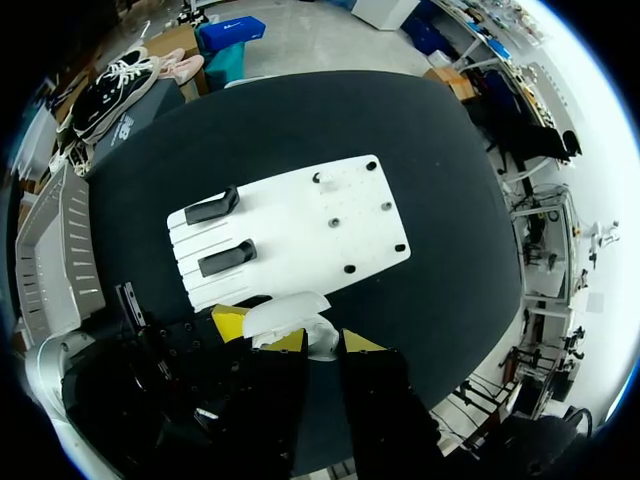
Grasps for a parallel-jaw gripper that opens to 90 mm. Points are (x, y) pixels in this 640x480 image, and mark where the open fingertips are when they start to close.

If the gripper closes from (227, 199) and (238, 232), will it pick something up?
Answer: No

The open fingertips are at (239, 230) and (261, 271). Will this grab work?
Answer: Yes

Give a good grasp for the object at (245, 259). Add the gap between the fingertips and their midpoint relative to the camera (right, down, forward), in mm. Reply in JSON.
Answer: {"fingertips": [[224, 241], [236, 276]], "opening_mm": 42, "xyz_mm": [-106, 9, 222]}

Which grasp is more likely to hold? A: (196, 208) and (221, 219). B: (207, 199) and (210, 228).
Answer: B

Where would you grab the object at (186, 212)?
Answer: [[210, 194], [221, 227]]

